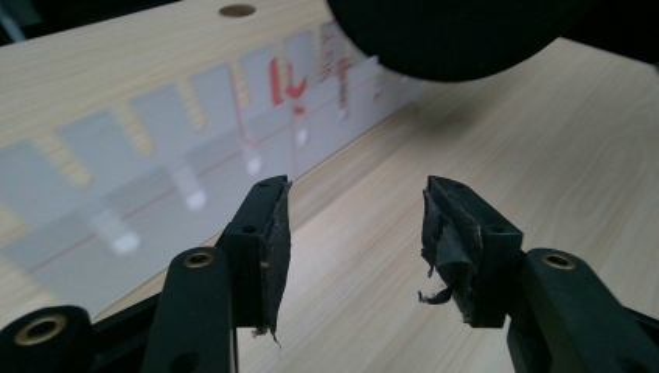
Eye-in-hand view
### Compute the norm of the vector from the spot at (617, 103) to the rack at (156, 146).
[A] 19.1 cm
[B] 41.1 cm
[B] 41.1 cm

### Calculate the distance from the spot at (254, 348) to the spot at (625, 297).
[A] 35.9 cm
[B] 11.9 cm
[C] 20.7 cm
[C] 20.7 cm

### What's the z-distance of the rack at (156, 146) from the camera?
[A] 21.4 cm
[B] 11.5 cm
[A] 21.4 cm

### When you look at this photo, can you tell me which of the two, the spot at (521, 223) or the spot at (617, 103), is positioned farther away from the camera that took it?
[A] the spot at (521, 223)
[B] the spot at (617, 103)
[B] the spot at (617, 103)

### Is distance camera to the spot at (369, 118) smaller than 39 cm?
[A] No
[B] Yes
[B] Yes

